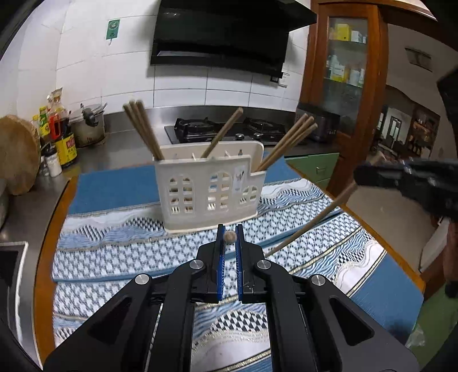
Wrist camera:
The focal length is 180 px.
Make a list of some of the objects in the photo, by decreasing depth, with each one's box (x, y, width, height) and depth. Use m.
1. black gas stove: [165, 117, 121, 29]; 0.989 m
2. white seasoning jar: [349, 69, 11, 17]; 0.872 m
3. white plastic utensil holder: [155, 141, 111, 92]; 0.272 m

